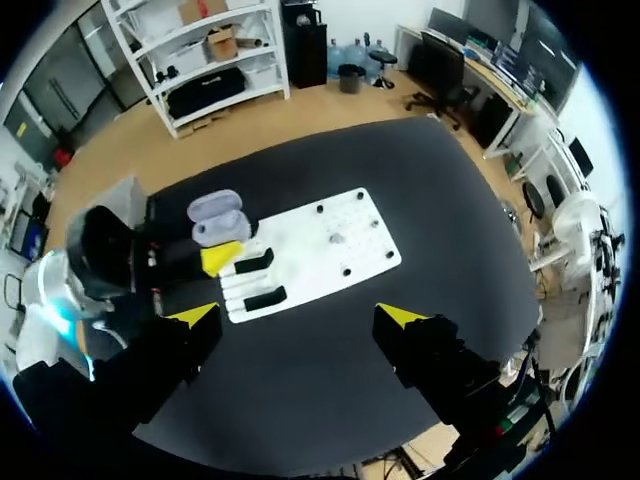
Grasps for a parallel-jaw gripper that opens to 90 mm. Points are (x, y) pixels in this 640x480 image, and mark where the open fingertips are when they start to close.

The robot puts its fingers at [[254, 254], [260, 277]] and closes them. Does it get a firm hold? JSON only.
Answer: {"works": true}

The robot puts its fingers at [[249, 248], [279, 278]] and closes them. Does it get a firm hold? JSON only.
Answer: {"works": true}

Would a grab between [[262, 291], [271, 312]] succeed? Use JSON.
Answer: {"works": true}

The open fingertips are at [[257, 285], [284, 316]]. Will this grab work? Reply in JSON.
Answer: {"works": true}

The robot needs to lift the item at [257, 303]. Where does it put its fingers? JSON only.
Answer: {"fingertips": [[263, 288], [273, 313]]}

